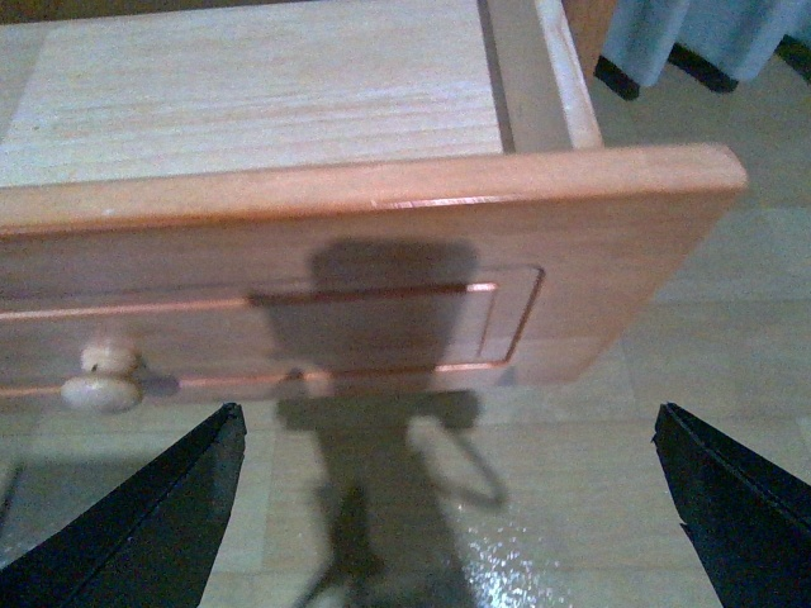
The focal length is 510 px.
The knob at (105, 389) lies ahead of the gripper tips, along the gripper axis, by 5 cm.
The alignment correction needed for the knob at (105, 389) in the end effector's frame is 11 cm to the left and 4 cm down.
